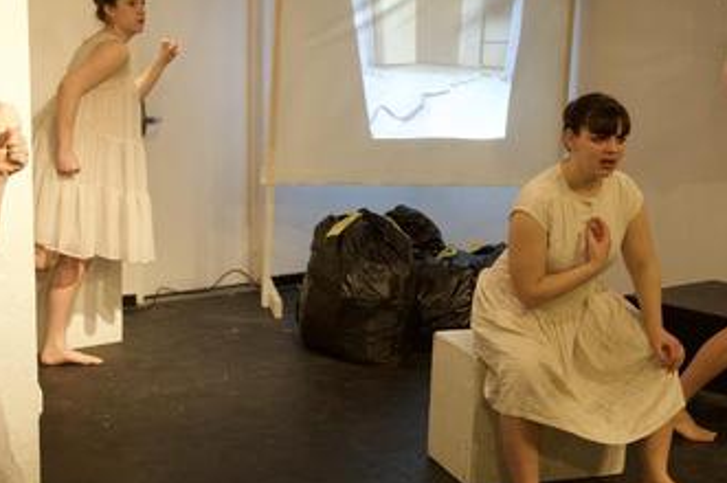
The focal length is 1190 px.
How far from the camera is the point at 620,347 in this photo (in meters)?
3.28

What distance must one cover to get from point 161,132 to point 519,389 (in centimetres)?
299

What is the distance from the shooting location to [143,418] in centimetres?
396

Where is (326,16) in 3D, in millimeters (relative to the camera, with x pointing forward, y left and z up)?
(5489, 170, 1031)

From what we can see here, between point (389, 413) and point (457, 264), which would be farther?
point (457, 264)

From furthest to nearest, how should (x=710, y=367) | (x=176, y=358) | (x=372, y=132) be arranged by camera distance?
1. (x=372, y=132)
2. (x=176, y=358)
3. (x=710, y=367)

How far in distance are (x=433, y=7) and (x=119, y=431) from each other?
2764mm

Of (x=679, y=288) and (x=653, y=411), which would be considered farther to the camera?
(x=679, y=288)

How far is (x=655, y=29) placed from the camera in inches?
219

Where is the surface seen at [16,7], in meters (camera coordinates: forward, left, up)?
(2.77, 0.79, 0.54)

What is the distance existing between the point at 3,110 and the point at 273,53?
333 centimetres

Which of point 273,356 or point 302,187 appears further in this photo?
point 302,187

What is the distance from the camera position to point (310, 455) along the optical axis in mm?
3662

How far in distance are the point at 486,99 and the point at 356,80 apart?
2.26 ft

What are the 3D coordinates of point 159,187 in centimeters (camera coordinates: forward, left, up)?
(568, 97, 25)

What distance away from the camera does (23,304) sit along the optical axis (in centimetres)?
290

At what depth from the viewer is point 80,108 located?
14.9 ft

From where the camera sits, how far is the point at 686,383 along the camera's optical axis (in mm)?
3946

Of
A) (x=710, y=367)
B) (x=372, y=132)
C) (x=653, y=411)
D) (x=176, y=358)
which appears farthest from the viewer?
(x=372, y=132)

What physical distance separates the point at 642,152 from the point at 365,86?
1363 mm

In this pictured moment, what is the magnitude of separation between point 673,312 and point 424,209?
209 centimetres

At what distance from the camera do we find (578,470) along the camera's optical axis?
3.53 meters

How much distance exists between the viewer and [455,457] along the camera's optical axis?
3486mm
